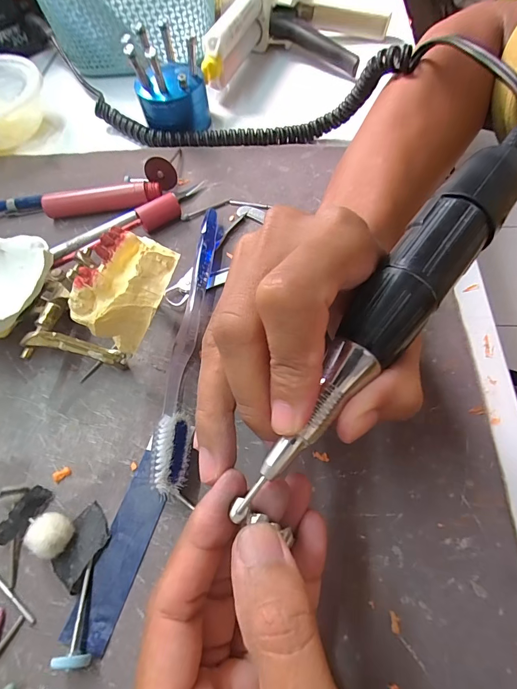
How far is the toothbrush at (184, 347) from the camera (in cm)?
22.0
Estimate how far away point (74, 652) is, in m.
0.154
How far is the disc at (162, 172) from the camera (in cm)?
28.7
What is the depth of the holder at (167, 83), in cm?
31.0
